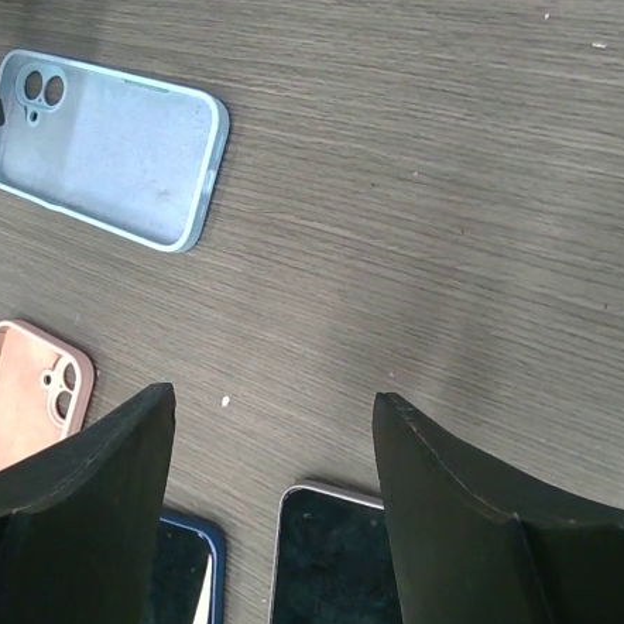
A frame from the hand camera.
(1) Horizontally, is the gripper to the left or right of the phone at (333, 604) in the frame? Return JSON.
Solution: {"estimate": "left"}
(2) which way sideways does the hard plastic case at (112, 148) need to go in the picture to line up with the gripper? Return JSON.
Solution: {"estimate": "right"}
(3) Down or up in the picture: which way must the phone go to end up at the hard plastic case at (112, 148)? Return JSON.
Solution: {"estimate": "up"}
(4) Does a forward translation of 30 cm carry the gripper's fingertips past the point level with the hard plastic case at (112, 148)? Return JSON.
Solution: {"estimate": true}
